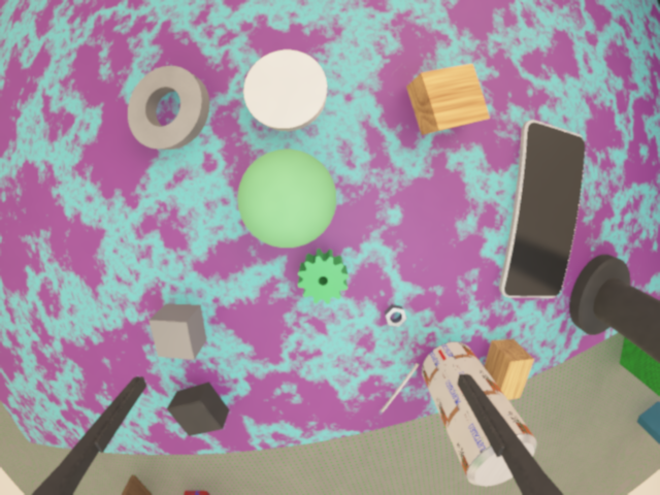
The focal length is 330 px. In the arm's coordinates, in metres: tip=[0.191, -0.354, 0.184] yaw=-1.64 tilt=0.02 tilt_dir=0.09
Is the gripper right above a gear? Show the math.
Gear: pixel (323, 269)
Spot straight below the gripper: (312, 247)
Error right in the picture ≈ 0.009 m
Error up in the picture ≈ -0.010 m
Picture right, in the arm's axes = (cos(yaw), sin(yaw)) = (cos(-1.64), sin(-1.64)) = (-0.069, -0.998)
Picture up, in the arm's axes = (-sin(yaw), cos(yaw)) = (0.998, -0.069)
Move = error right · picture right + error up · picture up = 0.009 · (-0.069, -0.998) + (-0.010) · (0.998, -0.069) = (-0.011, -0.008) m
Target = tip + move = (0.191, -0.354) + (-0.011, -0.008) = (0.180, -0.362) m
Length of the move = √((-0.011)² + (-0.008)²) = 0.014 m
Lined up (within 0.02 m)? 0.014 < 0.02, so yes
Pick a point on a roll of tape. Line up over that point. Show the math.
Roll of tape: pixel (151, 99)
Spot straight below the gripper: (312, 247)
Error right in the picture ≈ -0.125 m
Error up in the picture ≈ 0.128 m
Picture right, in the arm's axes = (cos(yaw), sin(yaw)) = (cos(-1.64), sin(-1.64)) = (-0.069, -0.998)
Picture up, in the arm's axes = (-sin(yaw), cos(yaw)) = (0.998, -0.069)
Move = error right · picture right + error up · picture up = -0.125 · (-0.069, -0.998) + 0.128 · (0.998, -0.069) = (0.136, 0.116) m
Target = tip + move = (0.191, -0.354) + (0.136, 0.116) = (0.327, -0.238) m
Length of the move = √(0.136² + 0.116²) = 0.179 m
Already lined up (within 0.02 m)? 0.179 ≥ 0.02, so no
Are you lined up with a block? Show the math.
Block: pixel (178, 331)
Spot straight below the gripper: (312, 247)
Error right in the picture ≈ -0.109 m
Error up in the picture ≈ -0.058 m
Picture right, in the arm's axes = (cos(yaw), sin(yaw)) = (cos(-1.64), sin(-1.64)) = (-0.069, -0.998)
Picture up, in the arm's axes = (-sin(yaw), cos(yaw)) = (0.998, -0.069)
Move = error right · picture right + error up · picture up = -0.109 · (-0.069, -0.998) + (-0.058) · (0.998, -0.069) = (-0.050, 0.113) m
Target = tip + move = (0.191, -0.354) + (-0.050, 0.113) = (0.141, -0.241) m
Length of the move = √((-0.050)² + 0.113²) = 0.124 m
Lined up (within 0.02 m)? 0.124 ≥ 0.02, so no
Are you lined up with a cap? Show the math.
Cap: pixel (286, 90)
Spot straight below the gripper: (312, 247)
Error right in the picture ≈ -0.014 m
Error up in the picture ≈ 0.120 m
Picture right, in the arm's axes = (cos(yaw), sin(yaw)) = (cos(-1.64), sin(-1.64)) = (-0.069, -0.998)
Picture up, in the arm's axes = (-sin(yaw), cos(yaw)) = (0.998, -0.069)
Move = error right · picture right + error up · picture up = -0.014 · (-0.069, -0.998) + 0.120 · (0.998, -0.069) = (0.121, 0.006) m
Target = tip + move = (0.191, -0.354) + (0.121, 0.006) = (0.312, -0.348) m
Length of the move = √(0.121² + 0.006²) = 0.121 m
Lined up (within 0.02 m)? 0.121 ≥ 0.02, so no
